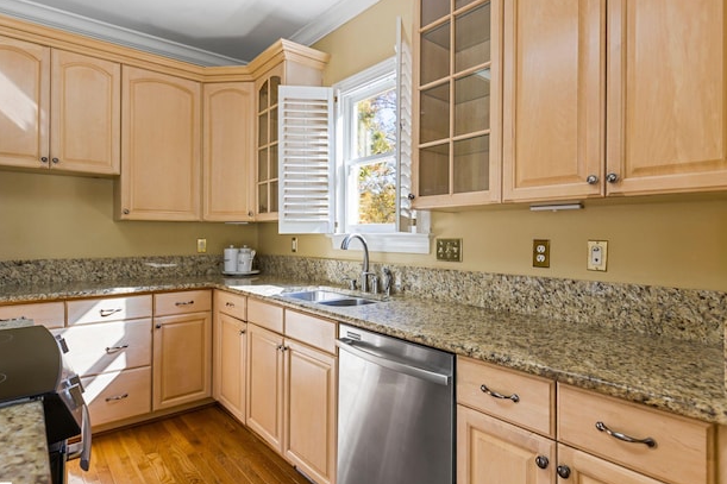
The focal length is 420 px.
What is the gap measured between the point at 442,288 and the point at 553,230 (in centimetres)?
61

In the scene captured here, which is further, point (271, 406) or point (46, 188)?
point (46, 188)

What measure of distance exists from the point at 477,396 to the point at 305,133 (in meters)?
2.06

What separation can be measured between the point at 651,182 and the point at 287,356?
1674mm

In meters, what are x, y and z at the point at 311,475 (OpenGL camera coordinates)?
(-0.24, -1.07, -1.94)

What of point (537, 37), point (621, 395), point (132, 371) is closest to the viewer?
point (621, 395)

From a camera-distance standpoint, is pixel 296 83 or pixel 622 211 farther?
pixel 296 83

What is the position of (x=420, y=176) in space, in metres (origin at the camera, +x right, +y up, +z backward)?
(0.25, 0.29, -1.87)

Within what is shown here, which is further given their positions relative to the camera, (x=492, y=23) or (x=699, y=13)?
(x=492, y=23)

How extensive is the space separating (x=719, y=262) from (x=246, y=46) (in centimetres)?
331

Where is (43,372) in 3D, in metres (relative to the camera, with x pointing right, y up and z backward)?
(-0.66, -0.27, -0.87)

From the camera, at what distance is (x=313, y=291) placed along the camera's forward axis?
2.57 metres

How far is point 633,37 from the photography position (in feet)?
3.98

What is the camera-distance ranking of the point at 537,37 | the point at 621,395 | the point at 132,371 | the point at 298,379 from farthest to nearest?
1. the point at 132,371
2. the point at 298,379
3. the point at 537,37
4. the point at 621,395

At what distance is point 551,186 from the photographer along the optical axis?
4.61 ft

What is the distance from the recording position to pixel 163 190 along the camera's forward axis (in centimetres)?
299

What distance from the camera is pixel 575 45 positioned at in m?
1.33

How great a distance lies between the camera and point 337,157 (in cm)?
279

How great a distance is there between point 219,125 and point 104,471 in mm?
2306

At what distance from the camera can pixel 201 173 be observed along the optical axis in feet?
10.3

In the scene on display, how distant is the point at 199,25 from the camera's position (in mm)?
2998

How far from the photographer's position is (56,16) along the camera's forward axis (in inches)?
111

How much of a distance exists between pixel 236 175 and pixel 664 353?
2.79 meters
